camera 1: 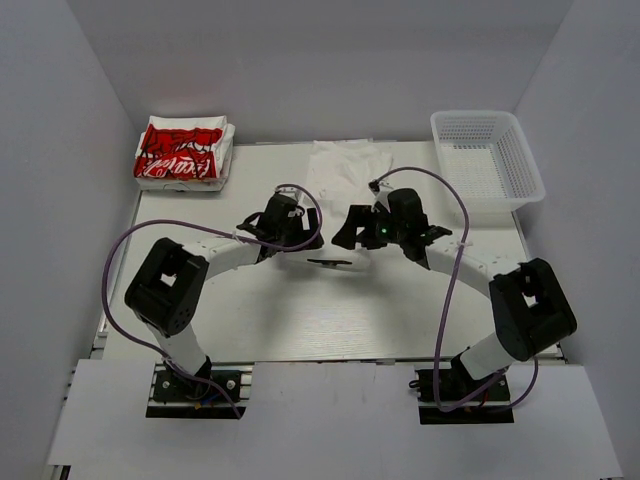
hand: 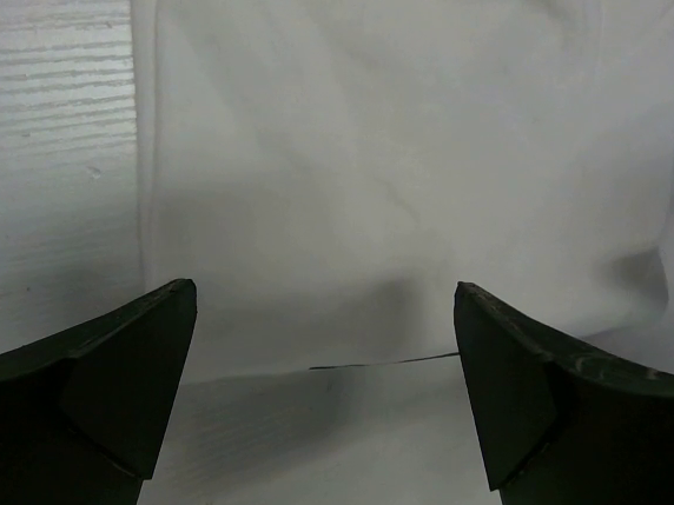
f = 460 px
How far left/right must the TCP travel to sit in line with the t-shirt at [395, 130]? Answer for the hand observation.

Should be 0.028 metres right.

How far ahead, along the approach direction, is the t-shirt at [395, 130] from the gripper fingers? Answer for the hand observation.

0.074 metres more.

